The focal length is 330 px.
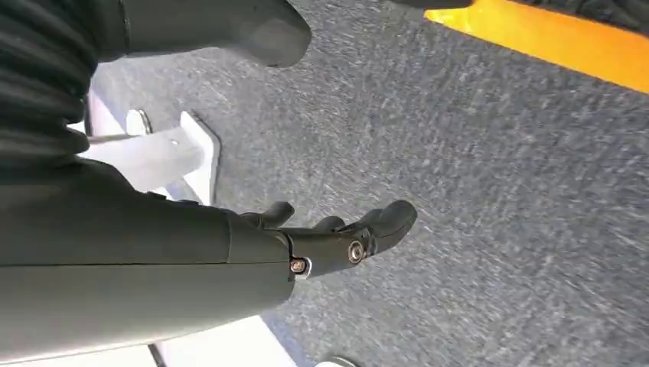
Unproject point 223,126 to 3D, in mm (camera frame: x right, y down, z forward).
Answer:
(-378, -221, 1227)

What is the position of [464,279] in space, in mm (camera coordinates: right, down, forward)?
(274, 184, 647)

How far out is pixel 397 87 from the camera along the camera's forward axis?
67.1cm

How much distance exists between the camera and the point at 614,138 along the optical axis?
1.466 feet

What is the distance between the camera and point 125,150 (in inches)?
46.11

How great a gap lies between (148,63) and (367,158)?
1.442m

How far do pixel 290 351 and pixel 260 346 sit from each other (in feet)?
0.694

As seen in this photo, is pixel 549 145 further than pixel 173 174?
No

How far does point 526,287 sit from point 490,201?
6.29 inches

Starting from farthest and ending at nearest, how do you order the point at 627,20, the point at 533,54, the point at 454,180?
1. the point at 454,180
2. the point at 533,54
3. the point at 627,20

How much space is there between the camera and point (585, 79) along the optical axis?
1.496 ft

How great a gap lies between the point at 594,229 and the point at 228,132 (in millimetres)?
1071

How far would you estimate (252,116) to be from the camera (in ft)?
3.528

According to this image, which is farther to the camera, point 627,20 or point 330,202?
point 330,202

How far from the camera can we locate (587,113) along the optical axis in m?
0.462

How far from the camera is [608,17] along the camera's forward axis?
426 millimetres

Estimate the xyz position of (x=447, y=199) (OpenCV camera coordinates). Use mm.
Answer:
(237, 27, 641)

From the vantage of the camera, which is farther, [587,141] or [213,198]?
[213,198]

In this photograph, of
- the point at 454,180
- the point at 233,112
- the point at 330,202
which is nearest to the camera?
the point at 454,180

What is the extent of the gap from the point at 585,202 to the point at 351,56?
52.1 centimetres

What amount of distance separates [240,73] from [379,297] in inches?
31.63

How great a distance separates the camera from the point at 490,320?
2.056 ft

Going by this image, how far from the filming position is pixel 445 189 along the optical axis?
640 mm
